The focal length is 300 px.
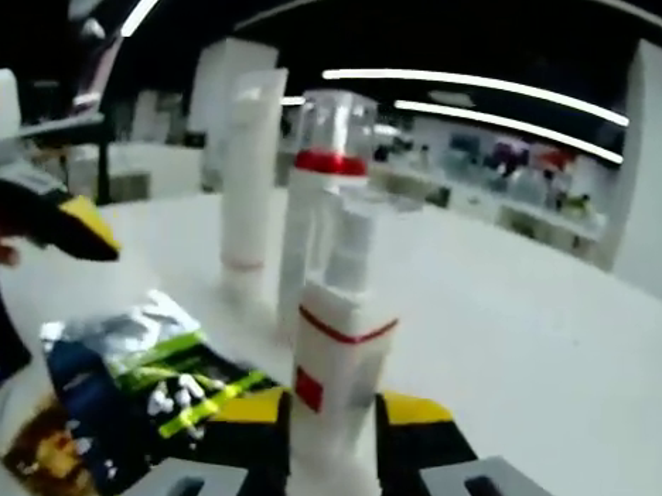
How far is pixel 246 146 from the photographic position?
0.213m

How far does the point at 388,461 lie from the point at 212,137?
473.8 cm

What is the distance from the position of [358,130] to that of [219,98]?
4566 millimetres

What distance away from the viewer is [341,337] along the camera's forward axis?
0.303ft

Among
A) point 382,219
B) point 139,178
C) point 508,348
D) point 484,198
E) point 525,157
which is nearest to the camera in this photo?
point 382,219

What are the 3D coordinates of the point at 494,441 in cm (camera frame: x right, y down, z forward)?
(9.7, 11.3, 13.1)

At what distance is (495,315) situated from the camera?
28.2 cm

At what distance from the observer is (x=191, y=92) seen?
3.968 metres

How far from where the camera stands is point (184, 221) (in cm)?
44.4

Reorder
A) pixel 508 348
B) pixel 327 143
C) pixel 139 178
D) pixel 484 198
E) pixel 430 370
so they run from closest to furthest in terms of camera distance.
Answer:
pixel 327 143 < pixel 430 370 < pixel 508 348 < pixel 139 178 < pixel 484 198

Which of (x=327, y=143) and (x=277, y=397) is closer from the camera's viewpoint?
(x=277, y=397)

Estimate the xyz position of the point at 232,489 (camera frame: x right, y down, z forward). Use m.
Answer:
(-0.022, 0.052, 0.047)

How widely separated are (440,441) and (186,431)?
0.120m

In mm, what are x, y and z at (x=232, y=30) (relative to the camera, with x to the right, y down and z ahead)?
(-1444, -3223, 3391)

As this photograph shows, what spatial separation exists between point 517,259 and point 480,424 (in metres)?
0.462

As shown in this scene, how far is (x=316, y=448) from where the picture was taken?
0.109 metres

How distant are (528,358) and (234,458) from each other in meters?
0.255

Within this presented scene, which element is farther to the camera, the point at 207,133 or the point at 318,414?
the point at 207,133

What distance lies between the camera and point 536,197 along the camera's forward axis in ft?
8.613

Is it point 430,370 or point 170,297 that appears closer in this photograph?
point 430,370

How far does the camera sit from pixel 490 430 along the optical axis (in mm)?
139

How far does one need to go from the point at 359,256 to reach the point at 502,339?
22.6 cm

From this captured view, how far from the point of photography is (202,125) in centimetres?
407.4
